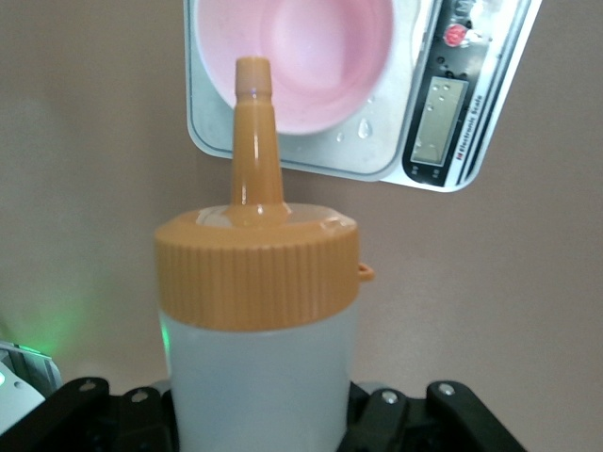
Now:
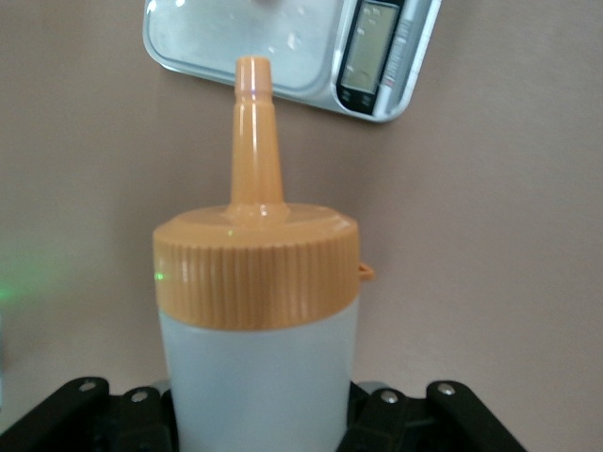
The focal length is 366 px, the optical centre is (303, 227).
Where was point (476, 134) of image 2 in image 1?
[538, 186]
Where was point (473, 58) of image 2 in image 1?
[538, 118]
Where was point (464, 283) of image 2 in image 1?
[523, 309]
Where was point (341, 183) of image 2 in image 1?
[404, 237]
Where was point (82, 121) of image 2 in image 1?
[115, 197]
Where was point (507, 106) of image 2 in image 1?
[570, 160]
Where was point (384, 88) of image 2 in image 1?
[454, 161]
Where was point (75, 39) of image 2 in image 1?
[92, 116]
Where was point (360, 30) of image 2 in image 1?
[428, 106]
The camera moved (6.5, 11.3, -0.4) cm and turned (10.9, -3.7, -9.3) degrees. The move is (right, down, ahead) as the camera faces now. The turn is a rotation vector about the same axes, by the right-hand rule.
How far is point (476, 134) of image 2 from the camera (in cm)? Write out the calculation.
Same point in image 1: (538, 186)
Lens distortion: small
With the camera's turn undone = (538, 186) rotated by (-10.9, 3.7, 9.3) degrees = (573, 298)
Parallax in y = 298 - 134 = 164 px
Pixels from centre = 298 - 227 = 71 px
Depth = (focal length * move down - pixels from centre * move ahead) / parallax = (366 * 11.3 - 71 * (-0.4)) / 164 = (4135.8 - (-28.4)) / 164 = 4164.2 / 164 = 25.4 cm
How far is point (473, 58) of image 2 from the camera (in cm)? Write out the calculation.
Same point in image 1: (538, 118)
Lens distortion: small
With the camera's turn undone = (538, 118) rotated by (-10.9, 3.7, 9.3) degrees = (575, 228)
Parallax in y = 228 - 58 = 170 px
Pixels from centre = 228 - 227 = 1 px
Depth = (focal length * move down - pixels from centre * move ahead) / parallax = (366 * 11.3 - 1 * (-0.4)) / 170 = (4135.8 - (-0.4)) / 170 = 4136.2 / 170 = 24.3 cm
